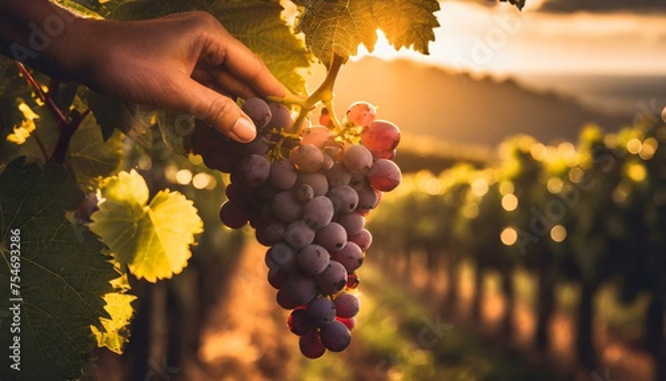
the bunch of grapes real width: 127 mm
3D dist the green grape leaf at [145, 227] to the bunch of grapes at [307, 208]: 255 mm
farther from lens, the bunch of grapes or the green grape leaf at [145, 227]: the green grape leaf
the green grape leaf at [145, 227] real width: 99 mm
